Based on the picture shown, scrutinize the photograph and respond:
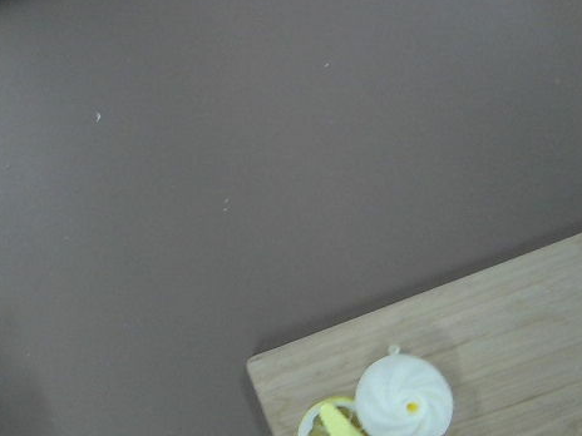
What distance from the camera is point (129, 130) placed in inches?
17.49

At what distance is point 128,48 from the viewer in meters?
0.452

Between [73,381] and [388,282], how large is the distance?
0.797 feet

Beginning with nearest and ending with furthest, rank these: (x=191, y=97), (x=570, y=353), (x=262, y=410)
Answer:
(x=570, y=353) < (x=262, y=410) < (x=191, y=97)

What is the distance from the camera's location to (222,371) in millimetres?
418

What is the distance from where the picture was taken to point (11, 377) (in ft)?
1.410

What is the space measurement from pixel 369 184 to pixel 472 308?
11.0 centimetres

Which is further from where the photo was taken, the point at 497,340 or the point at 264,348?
the point at 264,348

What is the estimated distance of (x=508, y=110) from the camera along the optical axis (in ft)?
1.389

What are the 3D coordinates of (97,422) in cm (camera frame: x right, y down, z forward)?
(-14.3, 15.1, 42.1)

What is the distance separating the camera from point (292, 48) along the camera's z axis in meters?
0.441

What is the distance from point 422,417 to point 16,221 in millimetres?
327

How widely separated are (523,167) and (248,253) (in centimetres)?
20.2

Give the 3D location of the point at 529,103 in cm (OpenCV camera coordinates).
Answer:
(16.8, -8.1, 42.3)

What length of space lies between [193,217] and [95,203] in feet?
0.256

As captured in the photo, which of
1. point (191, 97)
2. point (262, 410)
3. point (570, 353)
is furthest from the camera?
point (191, 97)

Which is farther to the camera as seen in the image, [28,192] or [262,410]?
[28,192]

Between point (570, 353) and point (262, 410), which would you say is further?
point (262, 410)

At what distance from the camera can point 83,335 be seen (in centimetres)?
42.9

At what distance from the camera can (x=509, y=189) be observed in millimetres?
417

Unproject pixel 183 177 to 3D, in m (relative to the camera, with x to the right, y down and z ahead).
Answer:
(-0.081, -0.031, 0.437)

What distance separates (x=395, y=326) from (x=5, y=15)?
39.2 cm

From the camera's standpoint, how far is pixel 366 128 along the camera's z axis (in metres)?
0.430
